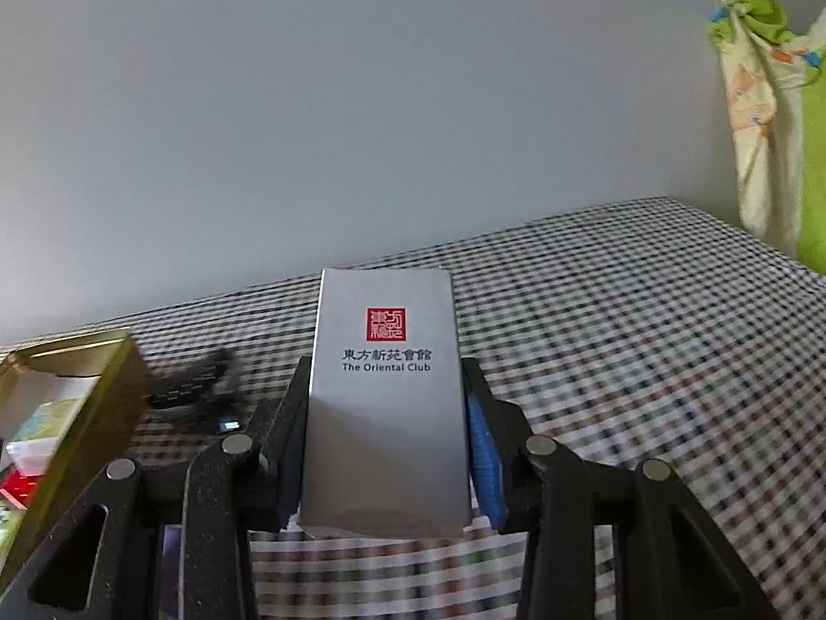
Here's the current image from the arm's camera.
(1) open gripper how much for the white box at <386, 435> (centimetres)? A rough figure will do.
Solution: 4
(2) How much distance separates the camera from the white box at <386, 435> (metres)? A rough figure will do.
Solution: 0.09
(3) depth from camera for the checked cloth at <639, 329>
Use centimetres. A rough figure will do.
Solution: 24
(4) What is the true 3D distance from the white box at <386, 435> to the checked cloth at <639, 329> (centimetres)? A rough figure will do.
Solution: 24
